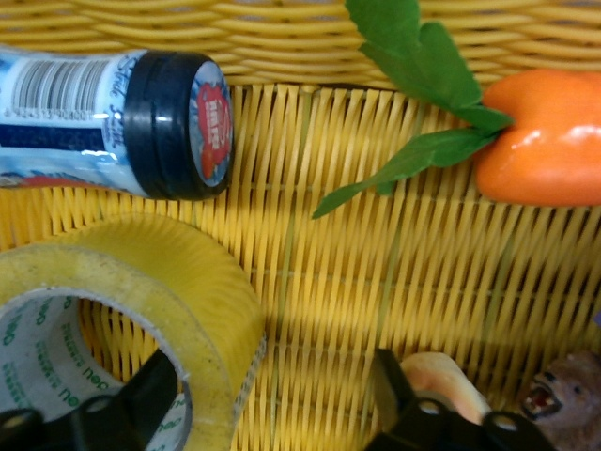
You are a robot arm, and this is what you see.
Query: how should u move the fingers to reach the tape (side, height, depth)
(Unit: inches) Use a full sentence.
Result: The gripper-frame move from the fingertips to the tape is 1.5 in to the left, 2.0 in up and 1.5 in back.
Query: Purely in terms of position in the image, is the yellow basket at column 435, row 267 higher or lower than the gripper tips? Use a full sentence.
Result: In the image, the yellow basket at column 435, row 267 appears higher than the gripper tips.
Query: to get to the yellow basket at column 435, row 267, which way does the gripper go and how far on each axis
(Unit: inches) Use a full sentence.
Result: The gripper-frame move from the fingertips to the yellow basket is 2.6 in to the right, 1.8 in up and 0.4 in back.
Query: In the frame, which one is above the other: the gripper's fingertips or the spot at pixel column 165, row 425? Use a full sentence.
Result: In the frame, the gripper's fingertips are above the spot at pixel column 165, row 425.
